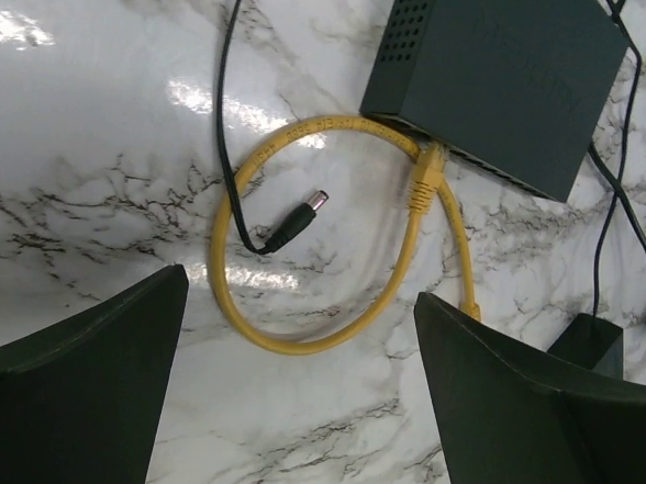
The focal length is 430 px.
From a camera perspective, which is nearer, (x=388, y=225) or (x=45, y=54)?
(x=45, y=54)

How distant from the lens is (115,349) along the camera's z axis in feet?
0.322

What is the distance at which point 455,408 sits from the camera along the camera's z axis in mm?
111

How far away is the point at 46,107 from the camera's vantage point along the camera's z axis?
0.127 metres

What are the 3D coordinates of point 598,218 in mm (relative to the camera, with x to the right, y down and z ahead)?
(227, -19, 355)

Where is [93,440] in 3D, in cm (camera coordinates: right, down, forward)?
(-4.8, 4.2, 8.8)

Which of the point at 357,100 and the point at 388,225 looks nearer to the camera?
the point at 357,100

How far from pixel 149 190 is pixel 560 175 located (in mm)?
227

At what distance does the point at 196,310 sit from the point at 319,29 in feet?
0.402

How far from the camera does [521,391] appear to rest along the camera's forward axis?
0.253ft

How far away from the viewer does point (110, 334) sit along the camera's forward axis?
0.096 meters

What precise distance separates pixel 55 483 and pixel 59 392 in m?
0.016

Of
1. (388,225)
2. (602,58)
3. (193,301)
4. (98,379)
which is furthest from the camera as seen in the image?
(602,58)

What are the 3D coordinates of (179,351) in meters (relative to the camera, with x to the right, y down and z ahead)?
(-0.059, 0.045, 0.175)

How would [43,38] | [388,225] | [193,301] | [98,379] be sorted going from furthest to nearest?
[388,225] > [193,301] > [43,38] > [98,379]

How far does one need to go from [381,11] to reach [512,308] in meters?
0.231

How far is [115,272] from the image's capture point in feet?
0.499

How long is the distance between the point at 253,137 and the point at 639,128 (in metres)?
0.342

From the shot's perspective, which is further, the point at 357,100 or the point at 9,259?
the point at 357,100

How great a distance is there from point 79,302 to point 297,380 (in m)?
0.111

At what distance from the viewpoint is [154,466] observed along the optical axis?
18.4 centimetres

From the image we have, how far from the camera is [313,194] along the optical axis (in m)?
0.190

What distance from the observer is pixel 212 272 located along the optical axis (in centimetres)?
17.0
